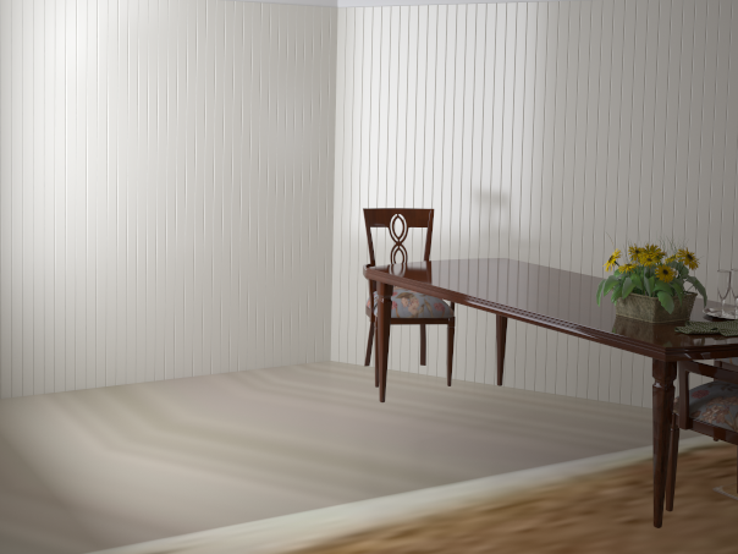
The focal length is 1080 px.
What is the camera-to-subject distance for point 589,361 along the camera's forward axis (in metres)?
5.48

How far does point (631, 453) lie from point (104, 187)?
8.87ft

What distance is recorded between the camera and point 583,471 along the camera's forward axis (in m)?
4.44

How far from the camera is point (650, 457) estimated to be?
465cm

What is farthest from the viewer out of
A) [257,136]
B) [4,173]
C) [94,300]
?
[257,136]

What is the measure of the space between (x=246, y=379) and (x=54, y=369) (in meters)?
0.98

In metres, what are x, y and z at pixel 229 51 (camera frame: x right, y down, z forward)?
(-0.72, -1.16, 5.47)

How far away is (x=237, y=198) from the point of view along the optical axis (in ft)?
18.5

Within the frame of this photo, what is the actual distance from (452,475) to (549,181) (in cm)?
176

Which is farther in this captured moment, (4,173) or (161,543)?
(4,173)

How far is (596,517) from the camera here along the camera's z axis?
3.96m

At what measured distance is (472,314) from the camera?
224 inches

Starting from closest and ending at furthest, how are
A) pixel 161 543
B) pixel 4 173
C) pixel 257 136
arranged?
pixel 161 543 < pixel 4 173 < pixel 257 136

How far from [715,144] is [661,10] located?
674 millimetres

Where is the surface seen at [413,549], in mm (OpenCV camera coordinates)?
(139, 877, 3613)

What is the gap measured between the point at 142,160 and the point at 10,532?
2233mm

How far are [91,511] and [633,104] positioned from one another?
3112 millimetres

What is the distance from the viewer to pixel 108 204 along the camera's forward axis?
17.2 feet

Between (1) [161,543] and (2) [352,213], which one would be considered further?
(2) [352,213]

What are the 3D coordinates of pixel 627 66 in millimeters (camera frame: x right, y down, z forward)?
(1228, -1004, 5197)

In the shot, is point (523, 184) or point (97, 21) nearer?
point (97, 21)

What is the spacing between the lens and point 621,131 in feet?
17.2

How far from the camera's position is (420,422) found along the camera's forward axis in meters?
5.00
